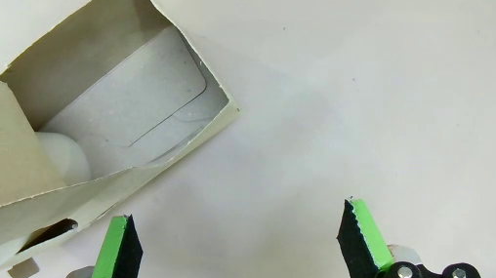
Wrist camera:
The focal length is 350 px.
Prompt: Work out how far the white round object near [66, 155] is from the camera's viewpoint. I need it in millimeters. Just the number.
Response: 232

